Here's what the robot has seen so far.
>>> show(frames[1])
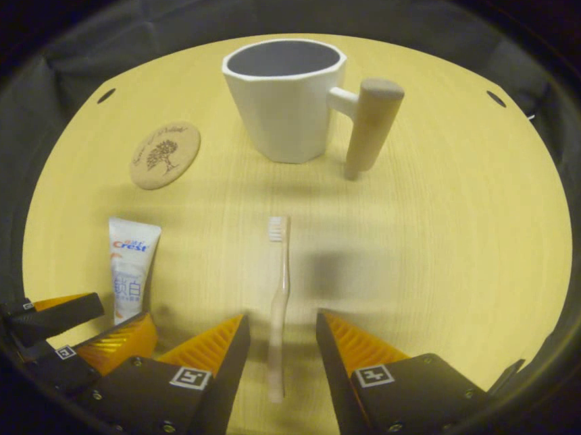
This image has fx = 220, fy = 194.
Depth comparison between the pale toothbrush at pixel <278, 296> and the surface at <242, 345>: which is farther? The pale toothbrush at pixel <278, 296> is deeper.
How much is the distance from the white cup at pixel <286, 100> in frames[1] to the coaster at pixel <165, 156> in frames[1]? My estimate is 16.5 cm.
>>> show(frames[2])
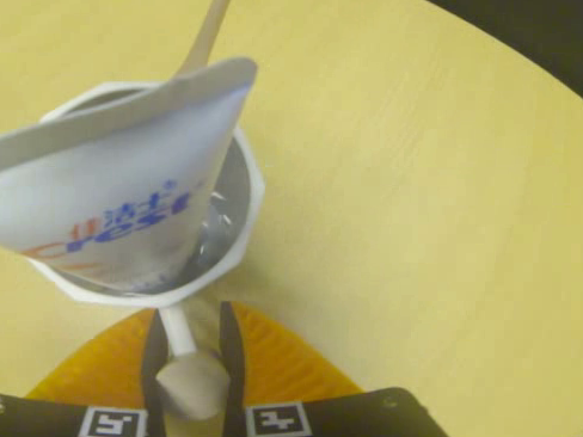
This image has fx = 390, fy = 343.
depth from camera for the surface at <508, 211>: I'd say 28.4 cm.
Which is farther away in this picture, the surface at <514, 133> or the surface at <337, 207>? The surface at <514, 133>, it's more distant.
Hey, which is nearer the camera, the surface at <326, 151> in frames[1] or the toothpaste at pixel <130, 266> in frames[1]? The toothpaste at pixel <130, 266> in frames[1].
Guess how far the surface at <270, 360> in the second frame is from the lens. Somewhere near 11.4 cm.
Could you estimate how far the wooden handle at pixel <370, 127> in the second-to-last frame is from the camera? I'd estimate 11.3 cm.
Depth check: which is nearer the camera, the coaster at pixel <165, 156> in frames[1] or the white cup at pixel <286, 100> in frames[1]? The white cup.
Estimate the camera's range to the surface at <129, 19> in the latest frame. Approximately 28.9 cm.
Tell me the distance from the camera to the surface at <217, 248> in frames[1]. Estimated at 17.5 cm.
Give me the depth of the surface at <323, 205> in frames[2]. The camera is 26.5 cm from the surface at <323, 205> in frames[2].
